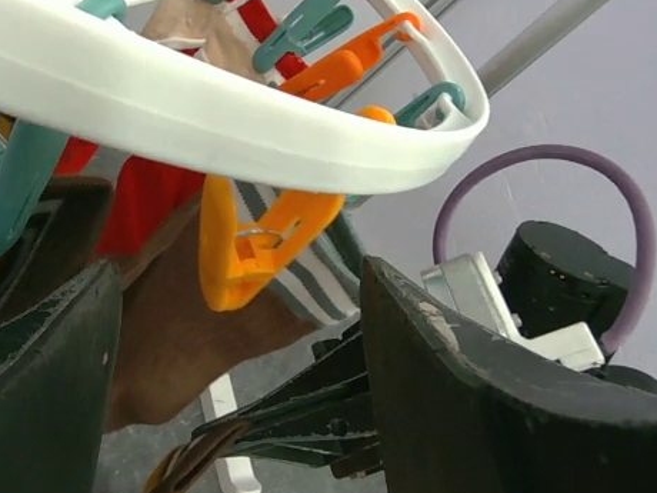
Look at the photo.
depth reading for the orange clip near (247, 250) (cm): 18.2
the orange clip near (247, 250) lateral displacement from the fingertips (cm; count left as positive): -0.2
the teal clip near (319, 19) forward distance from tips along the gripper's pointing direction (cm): 19.0
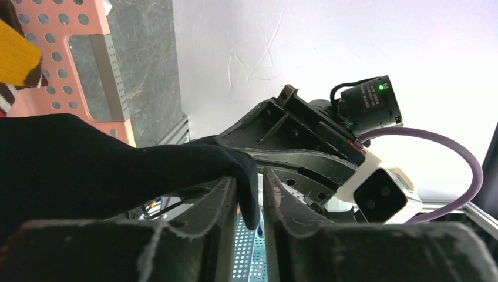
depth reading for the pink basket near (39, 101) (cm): 23.4
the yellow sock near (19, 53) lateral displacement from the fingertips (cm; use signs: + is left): 16.7
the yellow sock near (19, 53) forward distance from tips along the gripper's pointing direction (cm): 8.7
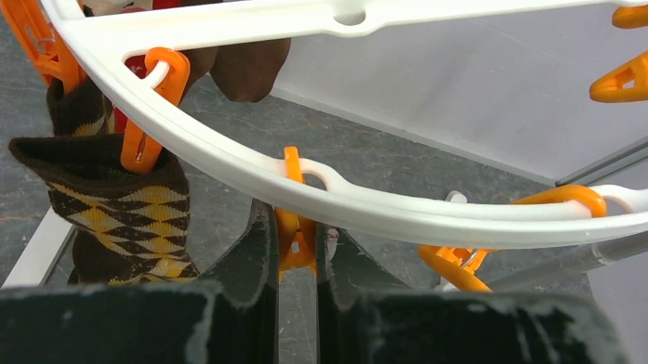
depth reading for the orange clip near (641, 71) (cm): 19.3
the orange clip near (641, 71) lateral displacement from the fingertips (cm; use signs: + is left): -16.5
